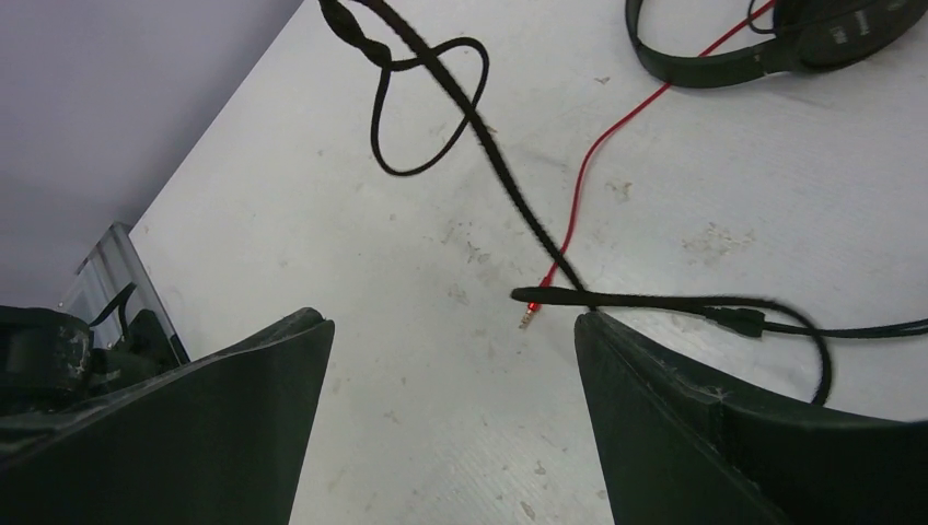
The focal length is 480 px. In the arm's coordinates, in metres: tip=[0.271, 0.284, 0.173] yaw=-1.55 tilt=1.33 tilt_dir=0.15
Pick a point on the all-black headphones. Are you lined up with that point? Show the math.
All-black headphones: pixel (833, 32)
Spot straight below the gripper: (586, 393)
Gap right in the image ≈ 0.164 m
Gap up in the image ≈ 0.171 m
Image right, in the arm's axes = (cos(yaw), sin(yaw)) = (cos(-1.55), sin(-1.55)) = (0.021, -1.000)
Image up, in the arm's axes = (-sin(yaw), cos(yaw)) = (1.000, 0.021)
Move = gap right · image right + gap up · image up = 0.164 · (0.021, -1.000) + 0.171 · (1.000, 0.021) = (0.174, -0.160) m
New position = tip + move = (0.271, 0.284) + (0.174, -0.160) = (0.445, 0.124) m
Distance to move = √(0.174² + (-0.160)²) = 0.236 m
Lined up (within 0.02 m)? 0.236 ≥ 0.02, so no
